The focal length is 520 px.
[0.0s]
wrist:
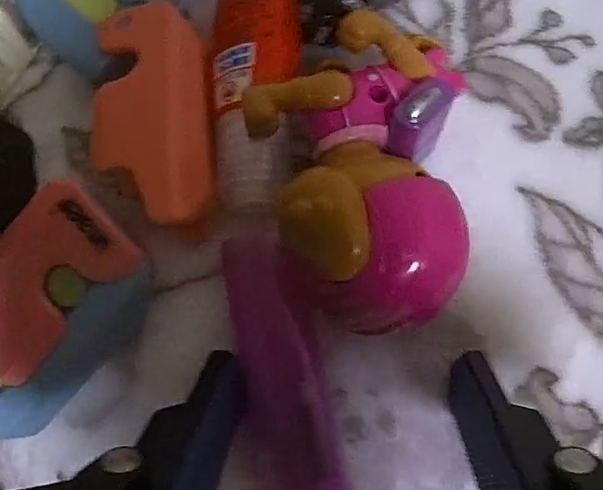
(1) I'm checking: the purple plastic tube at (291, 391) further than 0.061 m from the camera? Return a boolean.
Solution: true
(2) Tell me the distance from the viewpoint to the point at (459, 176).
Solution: The image puts the point at (459, 176) at a depth of 0.13 m.
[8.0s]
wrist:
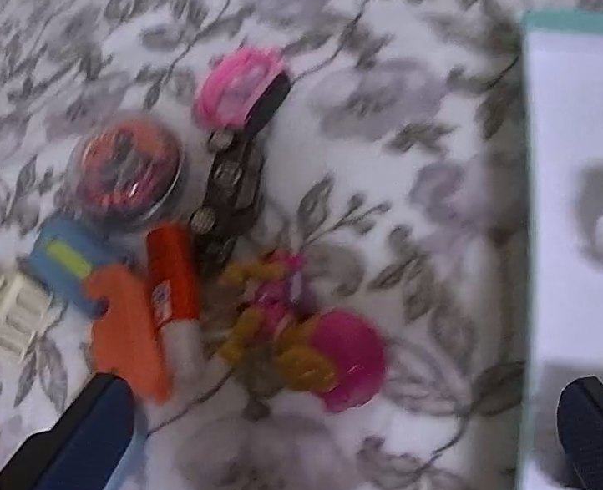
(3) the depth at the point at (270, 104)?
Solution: Looking through the camera, the point at (270, 104) is about 0.28 m away.
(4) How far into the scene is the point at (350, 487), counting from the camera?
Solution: The camera's distance to the point at (350, 487) comes out to 0.19 m.
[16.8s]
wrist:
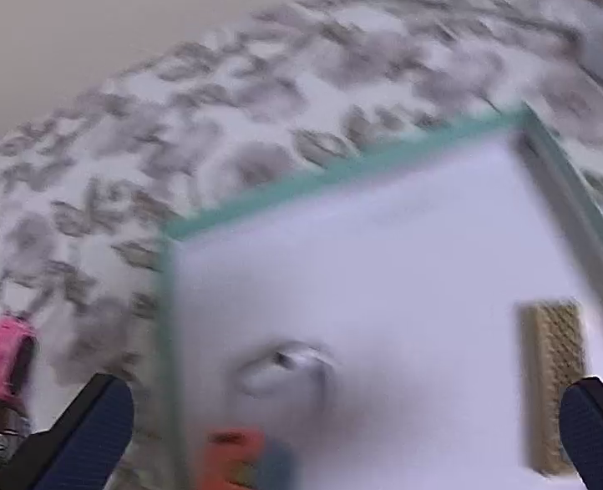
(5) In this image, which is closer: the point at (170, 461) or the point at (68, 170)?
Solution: When the point at (170, 461) and the point at (68, 170) are compared by distance to the camera, the closer is the point at (170, 461).
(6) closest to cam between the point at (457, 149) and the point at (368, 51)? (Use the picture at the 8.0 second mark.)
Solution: Checking the point at (457, 149) against the point at (368, 51), the one with less depth is the point at (457, 149).
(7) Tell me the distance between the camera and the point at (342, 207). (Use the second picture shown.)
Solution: The distance from the camera to the point at (342, 207) is 0.25 m.
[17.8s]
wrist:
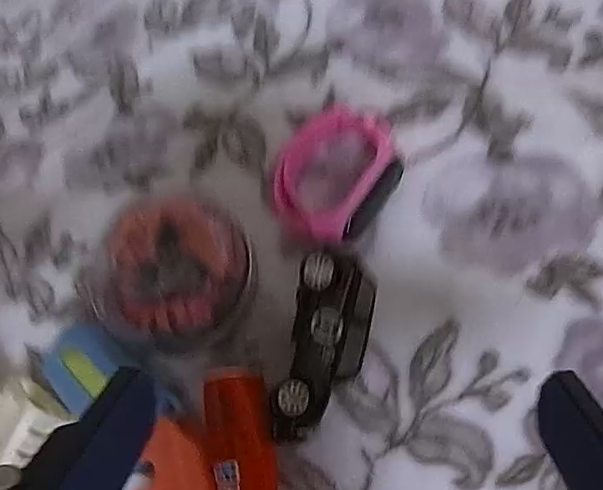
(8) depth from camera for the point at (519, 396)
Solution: The point at (519, 396) is at a depth of 0.17 m.
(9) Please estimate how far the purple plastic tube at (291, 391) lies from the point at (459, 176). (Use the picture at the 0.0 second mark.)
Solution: The 3D distance between the purple plastic tube at (291, 391) and the point at (459, 176) comes to 0.07 m.
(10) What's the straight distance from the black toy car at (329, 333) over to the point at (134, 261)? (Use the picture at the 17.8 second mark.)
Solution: As the crow flies, the black toy car at (329, 333) to the point at (134, 261) is 0.09 m.
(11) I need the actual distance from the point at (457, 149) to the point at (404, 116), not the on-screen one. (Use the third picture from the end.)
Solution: The estimated distance from the point at (404, 116) to the point at (457, 149) is 0.04 m.
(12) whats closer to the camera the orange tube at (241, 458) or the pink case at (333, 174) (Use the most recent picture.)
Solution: Between the orange tube at (241, 458) and the pink case at (333, 174), the one closer to the camera is the orange tube.
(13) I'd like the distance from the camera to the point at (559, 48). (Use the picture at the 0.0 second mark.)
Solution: The point at (559, 48) sits 0.14 m from the camera.
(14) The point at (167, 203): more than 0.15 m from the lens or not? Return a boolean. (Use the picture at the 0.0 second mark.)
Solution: false
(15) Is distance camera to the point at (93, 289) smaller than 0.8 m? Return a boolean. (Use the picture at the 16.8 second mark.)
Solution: true
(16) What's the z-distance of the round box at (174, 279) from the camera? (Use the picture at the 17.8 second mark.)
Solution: From the lens, the round box at (174, 279) is about 0.20 m away.
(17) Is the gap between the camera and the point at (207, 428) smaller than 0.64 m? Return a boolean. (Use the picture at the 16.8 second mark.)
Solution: true
